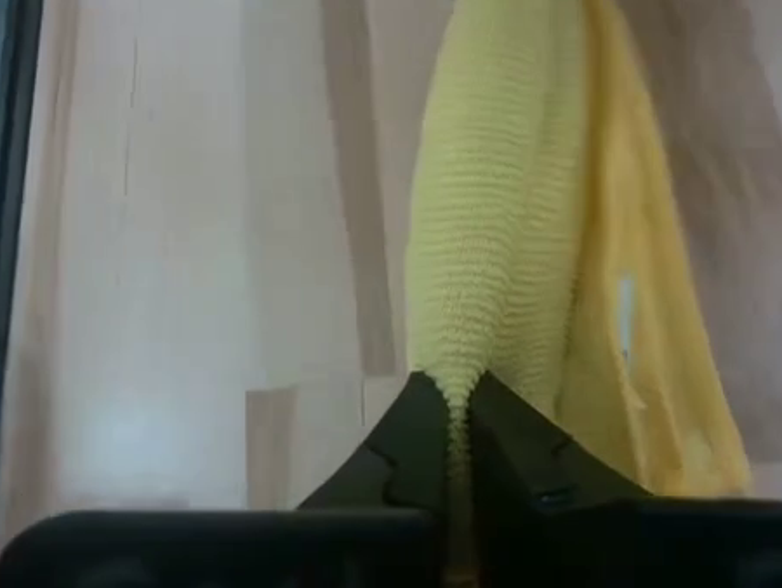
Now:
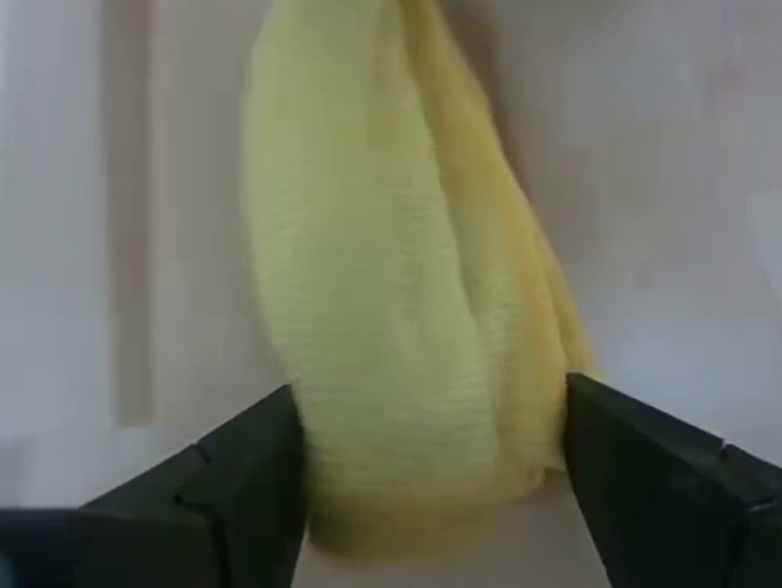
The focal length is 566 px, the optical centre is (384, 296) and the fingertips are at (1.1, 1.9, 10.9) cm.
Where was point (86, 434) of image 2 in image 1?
[338, 380]
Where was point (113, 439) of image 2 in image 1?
[362, 385]
